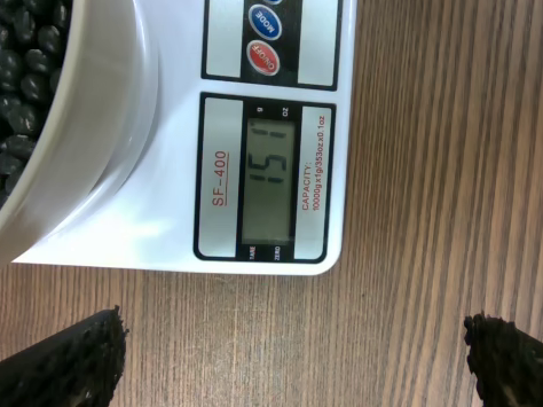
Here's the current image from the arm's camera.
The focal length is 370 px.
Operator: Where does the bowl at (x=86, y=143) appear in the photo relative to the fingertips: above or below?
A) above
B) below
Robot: A) above
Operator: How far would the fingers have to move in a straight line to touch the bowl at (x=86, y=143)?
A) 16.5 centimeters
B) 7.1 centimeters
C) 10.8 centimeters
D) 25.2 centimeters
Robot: B) 7.1 centimeters
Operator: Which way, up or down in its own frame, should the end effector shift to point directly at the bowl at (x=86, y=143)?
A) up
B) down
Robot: A) up
